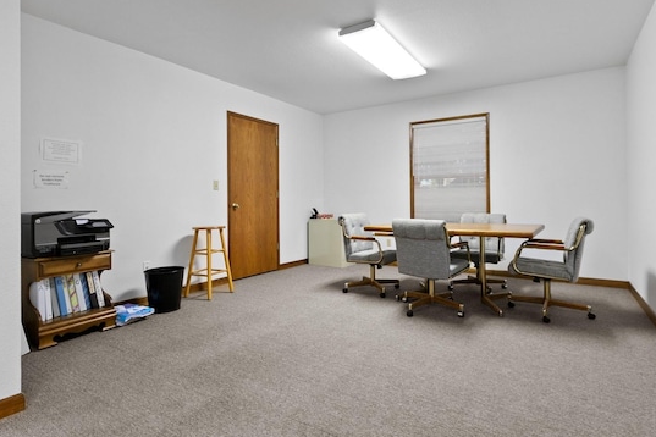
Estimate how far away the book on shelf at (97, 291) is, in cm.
300.0
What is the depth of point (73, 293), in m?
2.865
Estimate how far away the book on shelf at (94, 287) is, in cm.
297.9
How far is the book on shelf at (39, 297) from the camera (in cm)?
264.6
